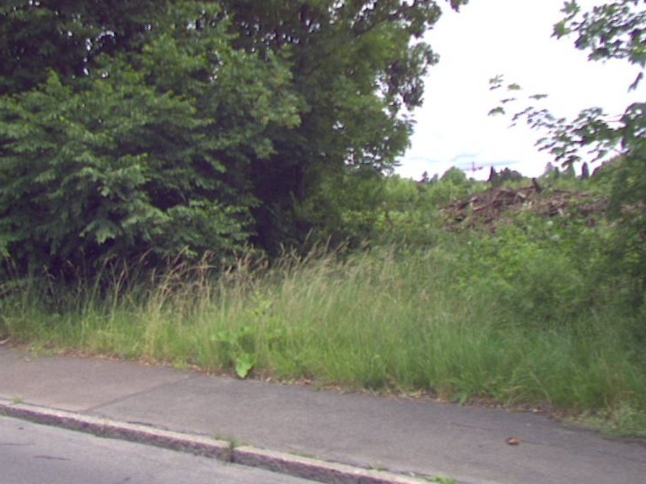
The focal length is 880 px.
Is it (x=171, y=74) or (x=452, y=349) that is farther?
(x=171, y=74)

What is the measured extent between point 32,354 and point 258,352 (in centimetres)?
284

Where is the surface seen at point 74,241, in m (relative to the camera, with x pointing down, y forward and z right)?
(0.00, 10.57, -3.10)

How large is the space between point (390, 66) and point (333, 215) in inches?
234

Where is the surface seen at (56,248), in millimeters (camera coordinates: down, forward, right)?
(86, 10371, -3256)

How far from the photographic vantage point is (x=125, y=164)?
10072mm

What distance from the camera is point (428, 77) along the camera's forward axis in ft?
68.2

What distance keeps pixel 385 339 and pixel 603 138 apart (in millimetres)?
2363

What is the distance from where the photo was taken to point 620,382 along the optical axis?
6517 mm

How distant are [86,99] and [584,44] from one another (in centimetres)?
635

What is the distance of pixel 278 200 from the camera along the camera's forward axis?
1556 cm

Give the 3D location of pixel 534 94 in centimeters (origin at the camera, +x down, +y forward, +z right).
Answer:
(-118, 748, 169)

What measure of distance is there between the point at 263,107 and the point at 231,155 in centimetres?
103

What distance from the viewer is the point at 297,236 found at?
15.2 m

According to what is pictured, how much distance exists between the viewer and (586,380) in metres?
6.94

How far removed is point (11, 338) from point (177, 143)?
3367 mm

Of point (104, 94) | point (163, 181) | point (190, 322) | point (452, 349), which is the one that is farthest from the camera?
point (104, 94)

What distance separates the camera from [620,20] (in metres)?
7.97

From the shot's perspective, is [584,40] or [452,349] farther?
[584,40]

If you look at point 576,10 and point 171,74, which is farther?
point 171,74

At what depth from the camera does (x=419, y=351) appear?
7.60 metres

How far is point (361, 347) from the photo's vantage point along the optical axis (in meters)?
8.21

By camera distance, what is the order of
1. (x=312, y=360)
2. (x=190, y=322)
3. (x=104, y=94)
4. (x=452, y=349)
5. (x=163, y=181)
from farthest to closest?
(x=104, y=94)
(x=163, y=181)
(x=190, y=322)
(x=312, y=360)
(x=452, y=349)
